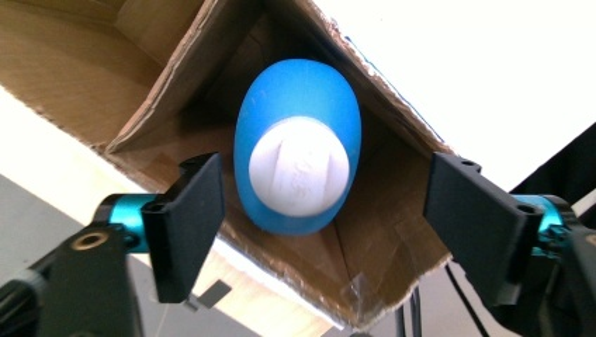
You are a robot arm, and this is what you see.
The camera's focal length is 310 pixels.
Input: Please report the distance between the lens and point 359,30.
Output: Point 359,30 sits about 0.261m away.
Input: the depth at point 506,122?
Output: Approximately 0.293m.
Input: Need depth of point 179,80 from the camera.
Output: 0.140m, roughly.
Input: What's the camera depth reading for point 224,16?
Output: Maybe 0.139m.
